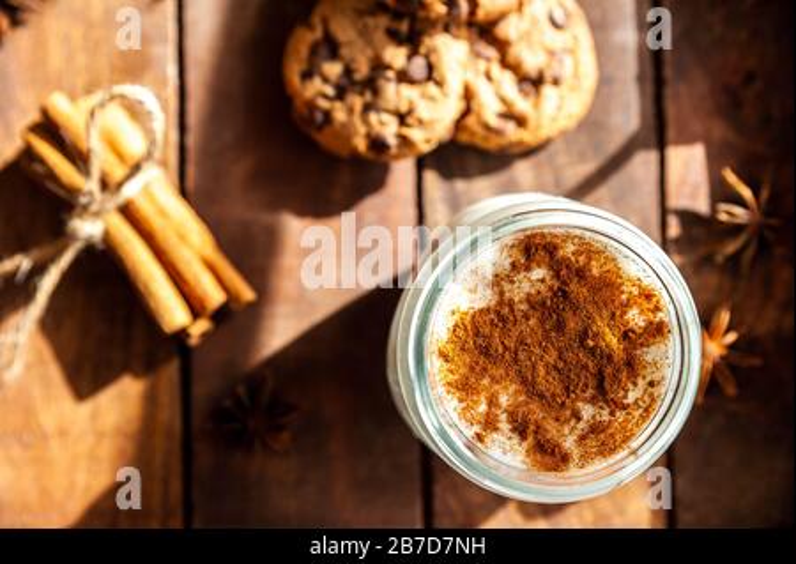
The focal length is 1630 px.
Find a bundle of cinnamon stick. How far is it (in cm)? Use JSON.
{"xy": [142, 220], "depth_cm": 46.7}
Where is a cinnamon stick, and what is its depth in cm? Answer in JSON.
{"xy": [145, 216], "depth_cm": 46.6}
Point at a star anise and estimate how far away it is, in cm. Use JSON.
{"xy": [743, 220], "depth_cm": 48.7}
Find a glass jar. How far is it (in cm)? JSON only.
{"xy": [420, 338], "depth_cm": 41.6}
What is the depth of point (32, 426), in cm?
48.5
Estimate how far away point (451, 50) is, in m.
0.46
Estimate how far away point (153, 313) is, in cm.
46.9
